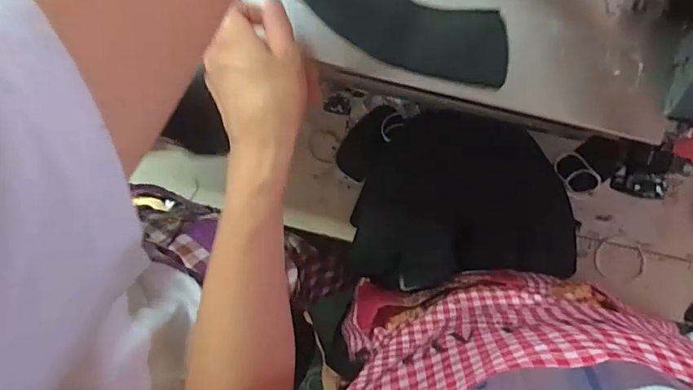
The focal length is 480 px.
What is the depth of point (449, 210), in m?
0.495
